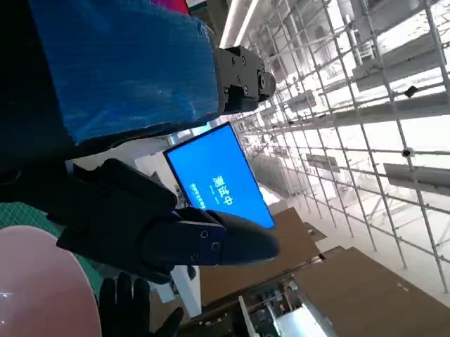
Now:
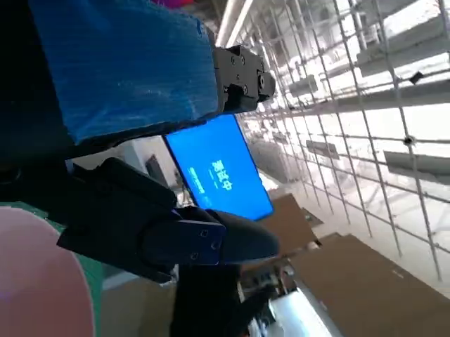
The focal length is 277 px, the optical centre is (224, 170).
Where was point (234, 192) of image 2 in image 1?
[235, 207]
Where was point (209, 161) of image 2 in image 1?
[210, 177]
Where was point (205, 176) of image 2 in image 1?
[206, 192]
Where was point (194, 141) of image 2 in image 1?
[195, 157]
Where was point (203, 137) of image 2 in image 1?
[204, 153]
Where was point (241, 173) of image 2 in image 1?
[242, 188]
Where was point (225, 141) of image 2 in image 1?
[225, 156]
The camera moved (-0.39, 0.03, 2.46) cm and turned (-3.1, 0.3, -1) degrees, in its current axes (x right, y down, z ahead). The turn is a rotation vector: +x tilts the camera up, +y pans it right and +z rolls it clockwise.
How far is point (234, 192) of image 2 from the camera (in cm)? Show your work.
Match in image 1: (235, 207)
Lens distortion: small
With the camera's turn undone = (235, 207) rotated by (3.1, -0.3, 1) degrees = (233, 192)
Shift in x = 233 - 234 = -1 px, too small to triangulate
Estimated depth ≈ 142.0 cm
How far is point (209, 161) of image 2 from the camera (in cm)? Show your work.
Match in image 1: (210, 177)
Lens distortion: small
With the camera's turn undone = (210, 177) rotated by (3.1, -0.3, 1) degrees = (209, 162)
Shift in y = 162 - 161 = 1 px, too small to triangulate
Estimated depth ≈ 136.7 cm
